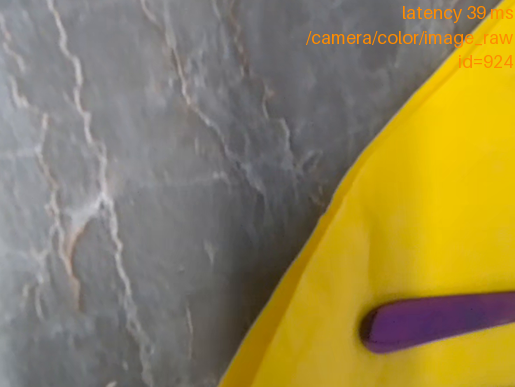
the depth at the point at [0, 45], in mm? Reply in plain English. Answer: Approximately 85 mm.
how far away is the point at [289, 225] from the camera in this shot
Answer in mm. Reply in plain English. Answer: The point at [289, 225] sits about 107 mm away.
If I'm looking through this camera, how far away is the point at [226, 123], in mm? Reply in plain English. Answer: Its depth is about 100 mm.
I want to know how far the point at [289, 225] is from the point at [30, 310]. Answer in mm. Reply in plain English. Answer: Around 56 mm.
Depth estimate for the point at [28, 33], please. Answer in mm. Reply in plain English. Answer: The point at [28, 33] sits about 86 mm away.
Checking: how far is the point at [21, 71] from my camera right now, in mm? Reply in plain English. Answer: The depth is 86 mm.
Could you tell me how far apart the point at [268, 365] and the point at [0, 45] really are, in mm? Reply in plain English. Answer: It's about 80 mm.
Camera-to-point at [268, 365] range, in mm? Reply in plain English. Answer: Roughly 105 mm from the viewpoint.
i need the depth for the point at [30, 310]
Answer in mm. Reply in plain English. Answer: It's about 92 mm away.
